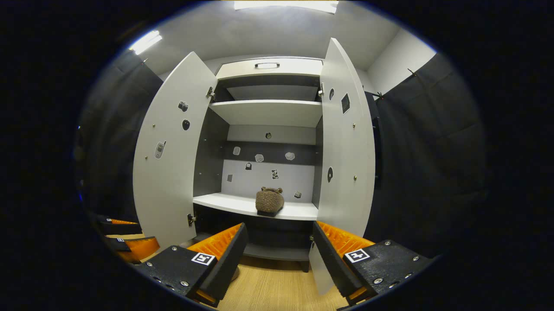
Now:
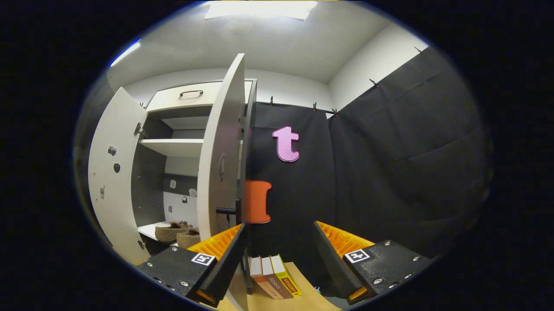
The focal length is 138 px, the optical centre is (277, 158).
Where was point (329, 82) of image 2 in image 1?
[367, 69]
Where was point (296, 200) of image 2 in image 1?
hidden
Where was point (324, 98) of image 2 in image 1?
[366, 83]
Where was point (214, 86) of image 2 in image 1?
[289, 60]
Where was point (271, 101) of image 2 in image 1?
hidden
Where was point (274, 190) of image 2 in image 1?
hidden
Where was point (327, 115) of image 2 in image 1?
[374, 98]
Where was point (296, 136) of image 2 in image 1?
hidden
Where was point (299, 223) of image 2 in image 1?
hidden
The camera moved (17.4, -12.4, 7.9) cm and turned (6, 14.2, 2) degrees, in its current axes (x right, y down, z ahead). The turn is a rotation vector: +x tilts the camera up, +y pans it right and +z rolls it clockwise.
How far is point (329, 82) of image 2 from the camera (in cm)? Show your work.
Match in image 1: (367, 69)
Lens distortion: too large to triangulate
Estimated depth ≈ 182.7 cm
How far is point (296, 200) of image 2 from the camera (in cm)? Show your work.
Match in image 1: hidden, so can't triangulate
Estimated depth ≈ 82.3 cm
